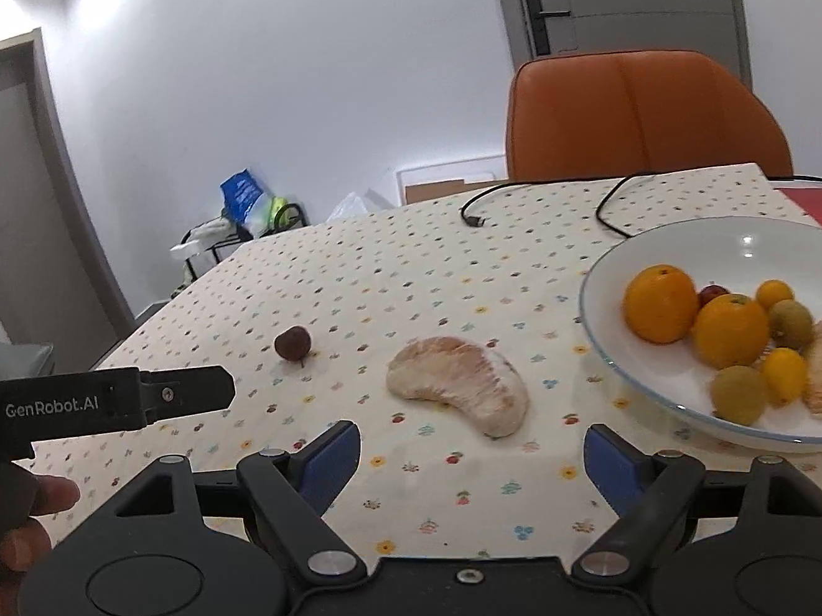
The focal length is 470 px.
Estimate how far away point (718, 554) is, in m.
0.054
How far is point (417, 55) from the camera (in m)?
1.495
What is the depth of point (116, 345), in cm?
218.2
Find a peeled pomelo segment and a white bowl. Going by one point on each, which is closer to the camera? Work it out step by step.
Peeled pomelo segment: at (460, 381), depth ≈ 22.9 cm
White bowl: at (761, 434), depth ≈ 13.1 cm
Compare the depths: 13.1 < 22.9
Answer: white bowl
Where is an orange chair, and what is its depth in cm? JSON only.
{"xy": [643, 114], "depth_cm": 62.5}
